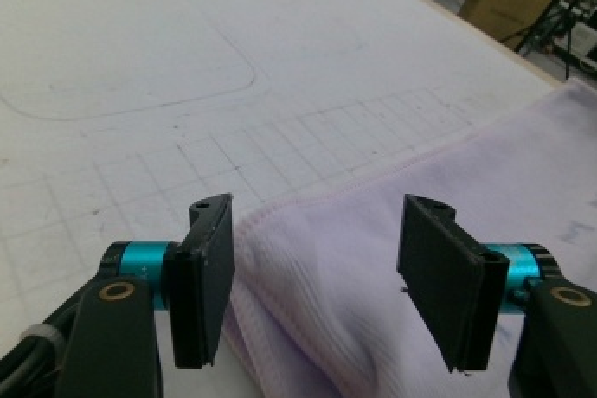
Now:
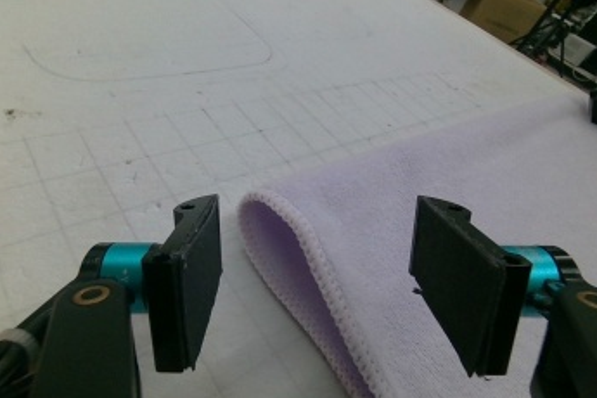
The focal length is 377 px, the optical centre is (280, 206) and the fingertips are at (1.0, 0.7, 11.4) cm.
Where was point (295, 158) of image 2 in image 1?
[271, 197]
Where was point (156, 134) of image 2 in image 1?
[127, 177]
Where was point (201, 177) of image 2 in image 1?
[171, 225]
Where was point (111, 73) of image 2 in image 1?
[84, 109]
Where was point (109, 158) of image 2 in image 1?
[76, 208]
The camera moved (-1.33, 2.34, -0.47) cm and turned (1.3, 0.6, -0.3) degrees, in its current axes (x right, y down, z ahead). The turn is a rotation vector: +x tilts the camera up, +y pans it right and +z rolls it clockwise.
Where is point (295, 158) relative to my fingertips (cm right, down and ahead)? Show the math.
Match in image 1: (271, 197)
Lens distortion: small
Corrected for the turn = (271, 197) rotated by (-1.3, -0.6, 0.3) degrees = (267, 205)
Shift in y = 205 - 158 = 47 px
Pixels from centre = 205 - 206 = -1 px
Depth = (focal length * move down - pixels from centre * move ahead) / shift = (377 * 2.34 - (-1) * (-0.47)) / 47 = (882.18 - 0.47) / 47 = 881.71 / 47 = 18.8 cm
Right of the camera = (x - centre x) * depth / focal length = (295 - 280) * 18.8 / 377 = 0.7 cm
Down from the camera = (y - centre y) * depth / focal length = (158 - 206) * 18.8 / 377 = -2.4 cm
From the fingertips = (right, down, depth) - fingertips = (0.7, -2.4, 18.8) - (1.0, 0.7, 11.4) = (-0.3, -3.1, 7.4) cm
If I closed now, would that point be between the fingertips? no
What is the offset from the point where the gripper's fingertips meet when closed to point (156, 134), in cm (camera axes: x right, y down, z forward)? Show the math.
Match in image 1: (127, 177)
Lens distortion: small
Corrected for the turn = (127, 177) rotated by (-1.3, -0.6, 0.3) degrees = (123, 185)
Shift in y = 185 - 134 = 51 px
Pixels from centre = 185 - 206 = -21 px
Depth = (focal length * move down - pixels from centre * move ahead) / shift = (377 * 2.34 - (-21) * (-0.47)) / 51 = (882.18 - 9.87) / 51 = 872.31 / 51 = 17.1 cm
Right of the camera = (x - centre x) * depth / focal length = (156 - 280) * 17.1 / 377 = -5.6 cm
Down from the camera = (y - centre y) * depth / focal length = (134 - 206) * 17.1 / 377 = -3.3 cm
From the fingertips = (right, down, depth) - fingertips = (-5.6, -3.3, 17.1) - (1.0, 0.7, 11.4) = (-6.6, -4.0, 5.7) cm
If I closed now, would that point be between the fingertips? no
